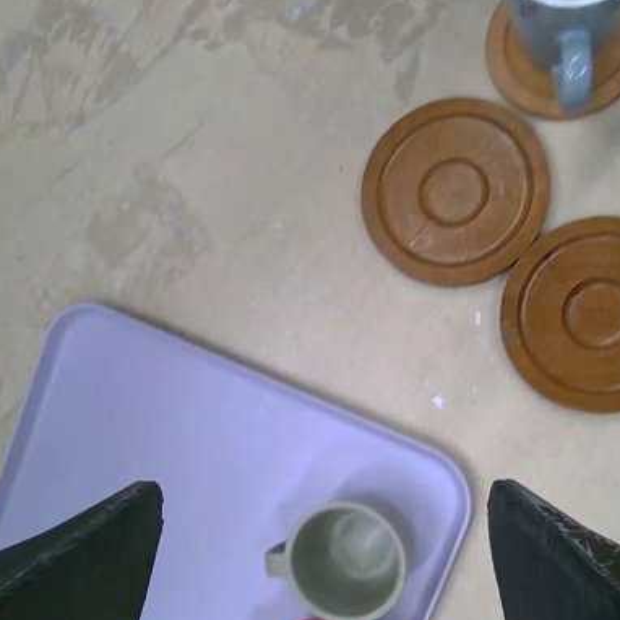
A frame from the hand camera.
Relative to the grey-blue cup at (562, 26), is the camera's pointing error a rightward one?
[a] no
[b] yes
a
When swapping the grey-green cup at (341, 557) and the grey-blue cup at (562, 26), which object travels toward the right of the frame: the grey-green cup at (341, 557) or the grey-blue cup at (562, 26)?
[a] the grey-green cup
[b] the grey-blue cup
a
